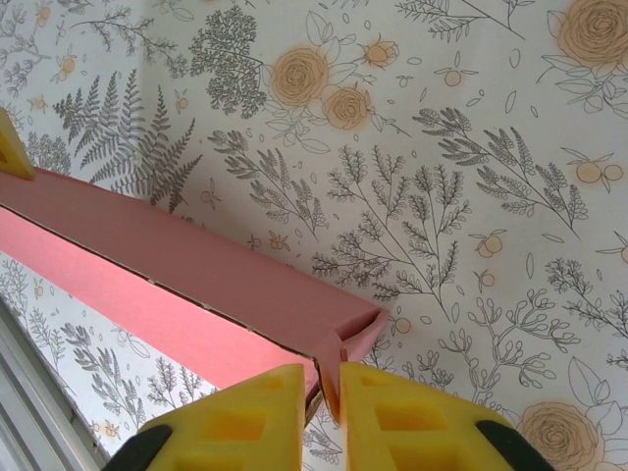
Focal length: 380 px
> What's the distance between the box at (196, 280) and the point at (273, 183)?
Approx. 13.8 centimeters.
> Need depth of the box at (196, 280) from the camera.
Approx. 12.9 centimeters.
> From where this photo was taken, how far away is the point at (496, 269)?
Approx. 21.3 centimeters.
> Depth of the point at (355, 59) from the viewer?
Approx. 24.2 centimeters.
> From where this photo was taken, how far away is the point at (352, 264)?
Approx. 23.9 centimeters.
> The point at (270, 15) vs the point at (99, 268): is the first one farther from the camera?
Yes.
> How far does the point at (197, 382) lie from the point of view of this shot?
Approx. 27.2 centimeters.
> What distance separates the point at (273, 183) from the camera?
Approx. 25.8 centimeters.
